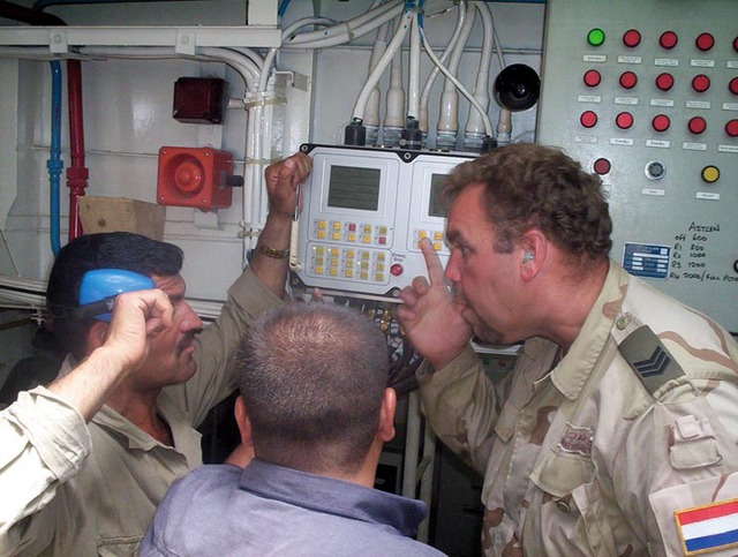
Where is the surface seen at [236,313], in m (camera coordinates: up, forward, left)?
(-0.09, 1.82, 0.36)

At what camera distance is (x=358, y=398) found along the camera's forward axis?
0.95 meters

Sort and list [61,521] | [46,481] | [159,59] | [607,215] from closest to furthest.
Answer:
[46,481], [61,521], [607,215], [159,59]

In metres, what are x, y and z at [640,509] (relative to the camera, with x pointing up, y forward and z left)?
(-0.38, 1.10, -0.45)

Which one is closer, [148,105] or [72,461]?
[72,461]

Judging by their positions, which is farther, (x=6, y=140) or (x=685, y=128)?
(x=6, y=140)

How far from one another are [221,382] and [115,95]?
111cm

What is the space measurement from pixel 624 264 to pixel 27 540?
1401 millimetres

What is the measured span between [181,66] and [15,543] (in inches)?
64.0

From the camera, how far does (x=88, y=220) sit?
6.79ft

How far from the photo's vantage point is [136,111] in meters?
2.24

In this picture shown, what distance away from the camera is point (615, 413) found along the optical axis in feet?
3.95

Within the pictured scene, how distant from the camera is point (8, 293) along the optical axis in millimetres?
1979

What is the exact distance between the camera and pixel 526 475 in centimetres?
142

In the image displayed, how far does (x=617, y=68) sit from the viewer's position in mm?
1627

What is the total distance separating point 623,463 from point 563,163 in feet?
2.09

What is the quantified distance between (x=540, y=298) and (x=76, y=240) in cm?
102

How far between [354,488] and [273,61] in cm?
130

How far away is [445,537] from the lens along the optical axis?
2.21 metres

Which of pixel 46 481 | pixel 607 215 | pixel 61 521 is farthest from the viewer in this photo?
pixel 607 215

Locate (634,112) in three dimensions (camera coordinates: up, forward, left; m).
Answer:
(0.41, 1.63, -0.65)

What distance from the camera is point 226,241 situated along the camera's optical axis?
222 cm
